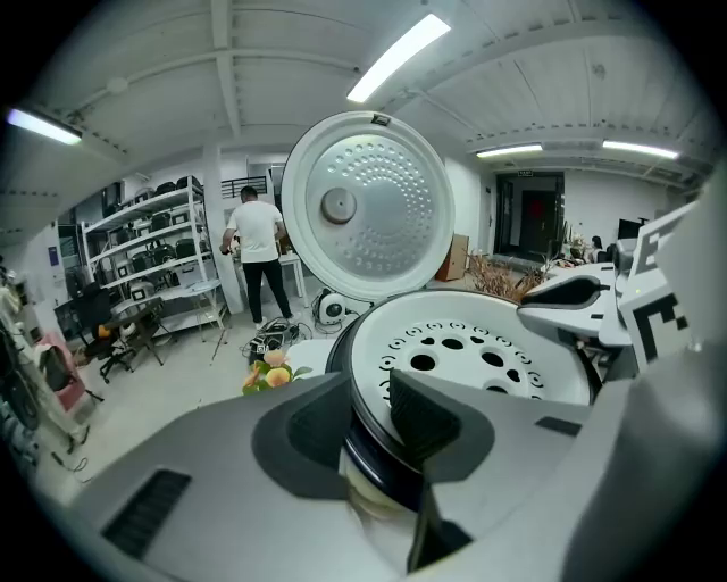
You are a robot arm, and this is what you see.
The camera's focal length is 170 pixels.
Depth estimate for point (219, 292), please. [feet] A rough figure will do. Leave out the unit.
7
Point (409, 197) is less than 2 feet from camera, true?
yep
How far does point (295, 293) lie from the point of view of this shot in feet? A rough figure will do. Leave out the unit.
9
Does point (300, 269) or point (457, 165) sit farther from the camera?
point (457, 165)
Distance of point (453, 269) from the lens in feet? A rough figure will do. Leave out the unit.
10
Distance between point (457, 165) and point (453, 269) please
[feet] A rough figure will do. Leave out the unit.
7
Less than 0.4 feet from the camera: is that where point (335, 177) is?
nope
